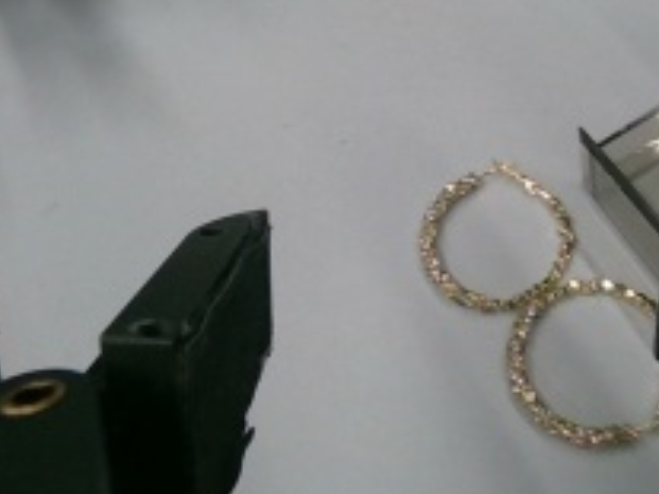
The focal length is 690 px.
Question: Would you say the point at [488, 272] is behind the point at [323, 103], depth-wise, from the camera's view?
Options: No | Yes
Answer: No

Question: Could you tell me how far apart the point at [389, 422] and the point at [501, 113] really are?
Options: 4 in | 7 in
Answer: 4 in

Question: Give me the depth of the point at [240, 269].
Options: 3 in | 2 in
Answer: 3 in

